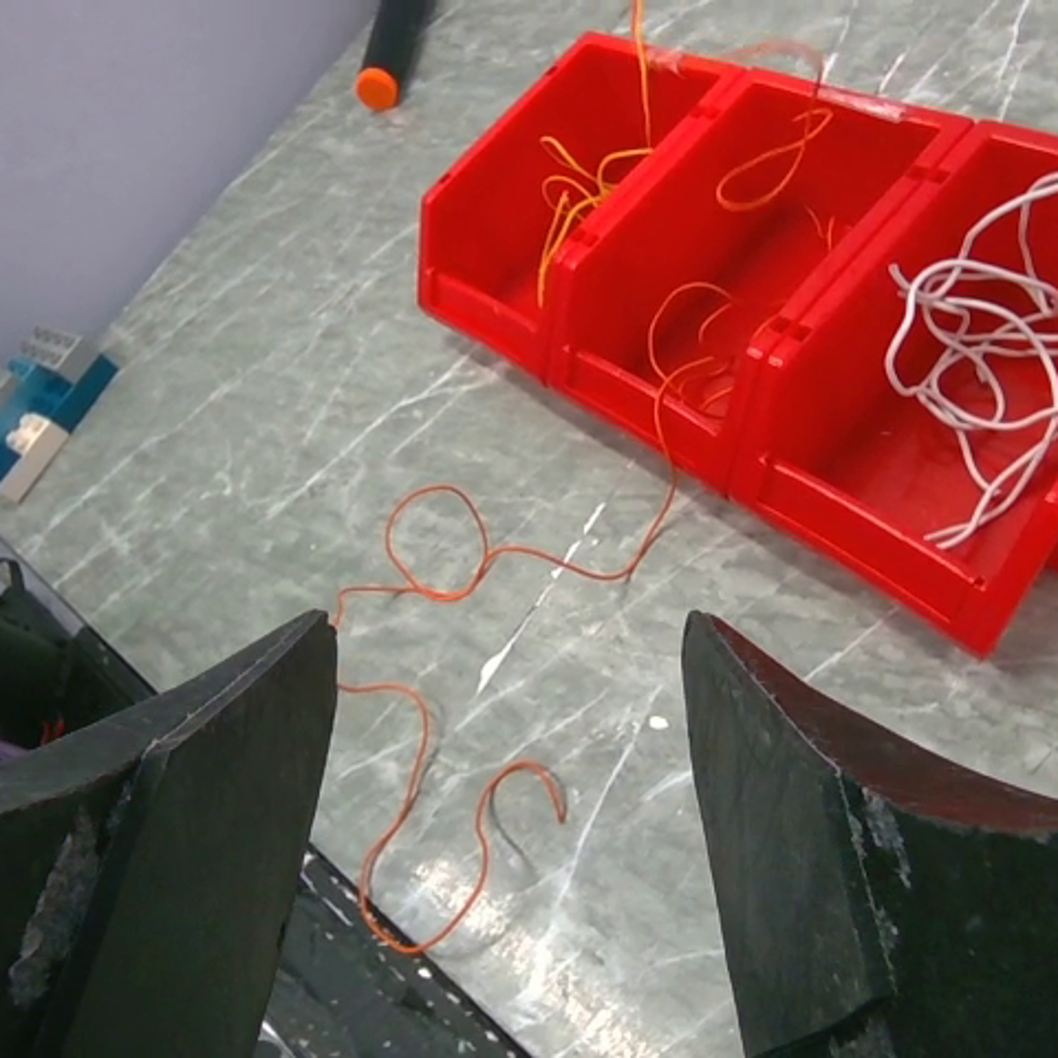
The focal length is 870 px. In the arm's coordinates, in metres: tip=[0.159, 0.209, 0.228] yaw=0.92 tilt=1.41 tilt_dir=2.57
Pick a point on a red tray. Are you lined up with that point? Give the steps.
Red tray: at (810, 441)
Spot straight below the gripper: (774, 844)
Gap right in the picture ≈ 0.039 m
Gap up in the picture ≈ 0.158 m
Picture right, in the arm's axes = (cos(yaw), sin(yaw)) = (cos(0.92), sin(0.92)) = (0.606, 0.796)
Picture up, in the arm's axes = (-sin(yaw), cos(yaw)) = (-0.796, 0.606)
Move = gap right * picture right + gap up * picture up = 0.039 * (0.606, 0.796) + 0.158 * (-0.796, 0.606) = (-0.102, 0.127) m
Goal = tip + move = (0.159, 0.209) + (-0.102, 0.127) = (0.057, 0.336) m
Length of the move = sqrt((-0.102)^2 + 0.127^2) = 0.163 m
Lined up (within 0.02 m)? 0.163 >= 0.02, so no
